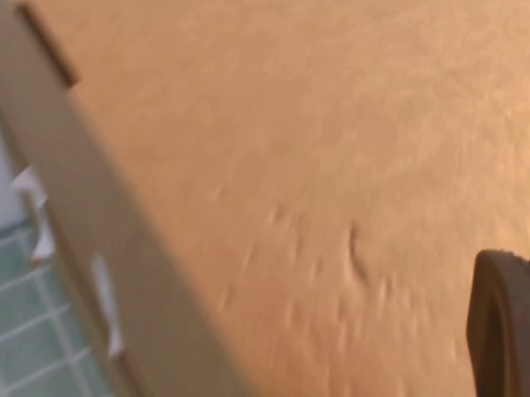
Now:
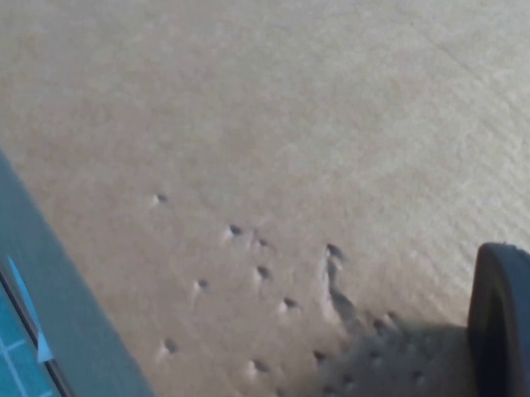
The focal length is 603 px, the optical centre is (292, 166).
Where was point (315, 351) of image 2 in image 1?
[341, 296]
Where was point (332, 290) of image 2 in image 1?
[355, 254]
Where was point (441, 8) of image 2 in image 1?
[452, 43]
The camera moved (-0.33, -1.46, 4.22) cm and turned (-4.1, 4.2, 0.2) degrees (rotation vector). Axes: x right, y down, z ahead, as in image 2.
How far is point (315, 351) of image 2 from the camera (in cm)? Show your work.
In image 1: (341, 296)
Lens distortion: small
Without the rotation = (341, 296) rotated by (4.1, -4.2, -0.2) degrees = (297, 251)
Parallax in y = 251 - 351 = -100 px
Pixels from centre = 251 - 166 = 85 px
Depth = (focal length * move down - pixels from centre * move ahead) / parallax = (603 * (-1.46) - 85 * 4.22) / (-100) = (-880.38 - 358.7) / (-100) = -1239.08 / (-100) = 12.4 cm
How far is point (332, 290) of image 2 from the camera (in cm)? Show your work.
In image 1: (355, 254)
Lens distortion: small
Without the rotation = (355, 254) rotated by (4.1, -4.2, -0.2) degrees = (310, 210)
Parallax in y = 210 - 290 = -80 px
Pixels from centre = 210 - 166 = 44 px
Depth = (focal length * move down - pixels from centre * move ahead) / parallax = (603 * (-1.46) - 44 * 4.22) / (-80) = (-880.38 - 185.68) / (-80) = -1066.06 / (-80) = 13.3 cm
